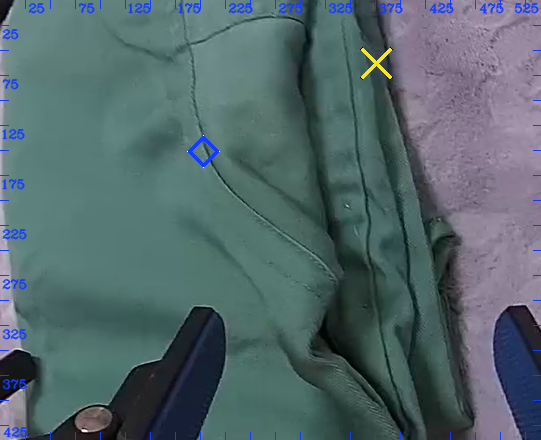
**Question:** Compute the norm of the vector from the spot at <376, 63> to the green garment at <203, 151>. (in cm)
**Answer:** 7.0 centimetres

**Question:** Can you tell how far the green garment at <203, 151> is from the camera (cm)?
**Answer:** 17.9 centimetres

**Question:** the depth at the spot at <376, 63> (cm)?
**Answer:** 17.9 centimetres

